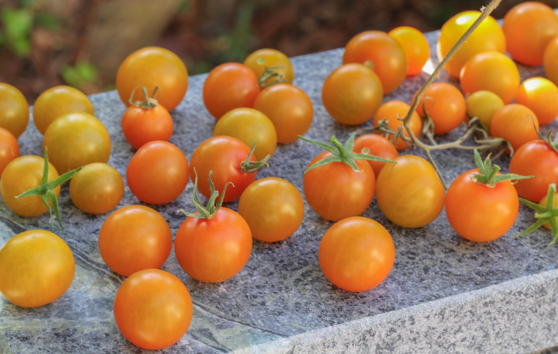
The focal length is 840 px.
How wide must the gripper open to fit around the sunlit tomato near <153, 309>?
1.0 inches.
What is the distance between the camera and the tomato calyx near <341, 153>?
12.3 inches.
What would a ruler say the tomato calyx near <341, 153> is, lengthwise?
1.4 inches.
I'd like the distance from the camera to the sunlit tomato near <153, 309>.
10.6 inches.
